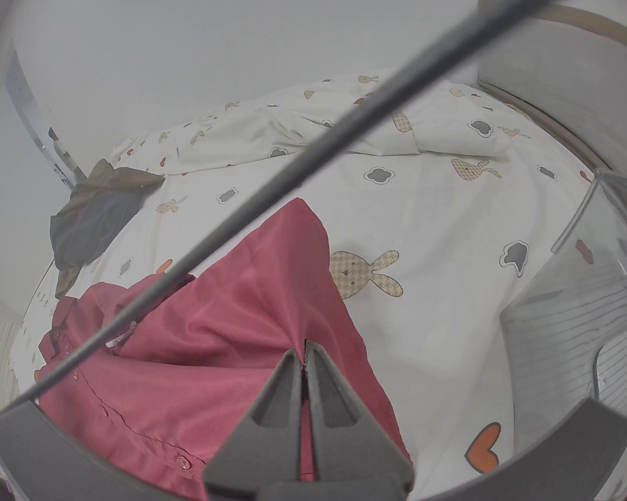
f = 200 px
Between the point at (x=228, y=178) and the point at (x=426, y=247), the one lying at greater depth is the point at (x=228, y=178).
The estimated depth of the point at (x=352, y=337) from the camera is 5.8 inches.
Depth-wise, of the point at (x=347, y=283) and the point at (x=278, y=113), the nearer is the point at (x=347, y=283).
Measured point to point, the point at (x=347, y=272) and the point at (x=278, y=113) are 15.3 inches apart.
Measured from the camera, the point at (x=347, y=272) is 8.3 inches away.
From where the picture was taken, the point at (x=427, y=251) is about 8.0 inches away.
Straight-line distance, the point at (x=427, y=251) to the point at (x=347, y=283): 3.7 inches.
